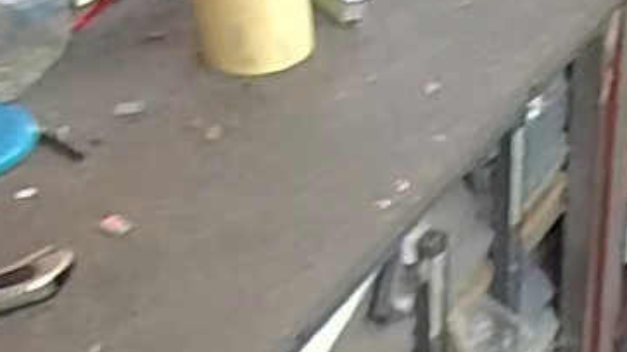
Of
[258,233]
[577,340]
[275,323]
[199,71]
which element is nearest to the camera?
[275,323]

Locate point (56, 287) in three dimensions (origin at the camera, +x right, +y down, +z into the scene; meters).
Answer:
(-0.154, 0.067, 0.630)

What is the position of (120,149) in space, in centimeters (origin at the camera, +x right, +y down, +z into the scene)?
(-14.3, -2.0, 77.4)

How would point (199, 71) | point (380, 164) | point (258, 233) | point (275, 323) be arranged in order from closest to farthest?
point (275, 323)
point (258, 233)
point (380, 164)
point (199, 71)

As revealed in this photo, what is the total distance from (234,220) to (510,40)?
28.7 cm

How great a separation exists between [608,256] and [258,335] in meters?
0.696

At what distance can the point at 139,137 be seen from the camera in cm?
79.1

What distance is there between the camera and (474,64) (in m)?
0.801

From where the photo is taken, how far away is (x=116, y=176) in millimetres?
745

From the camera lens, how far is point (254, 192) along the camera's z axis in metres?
0.713

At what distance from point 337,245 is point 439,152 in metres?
0.126

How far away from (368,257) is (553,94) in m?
0.438

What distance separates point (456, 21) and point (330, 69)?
11.4 cm

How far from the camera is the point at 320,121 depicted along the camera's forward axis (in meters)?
0.791

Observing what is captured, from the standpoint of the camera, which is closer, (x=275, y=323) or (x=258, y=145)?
(x=275, y=323)

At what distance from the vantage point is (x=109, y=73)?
0.902 metres

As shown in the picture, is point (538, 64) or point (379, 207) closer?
point (379, 207)

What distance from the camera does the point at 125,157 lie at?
763 mm

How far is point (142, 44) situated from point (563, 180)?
45.9 centimetres

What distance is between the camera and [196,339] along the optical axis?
1.964 ft

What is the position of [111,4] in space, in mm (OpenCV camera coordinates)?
(-185, -157, 954)

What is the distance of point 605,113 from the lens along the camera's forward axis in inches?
41.85
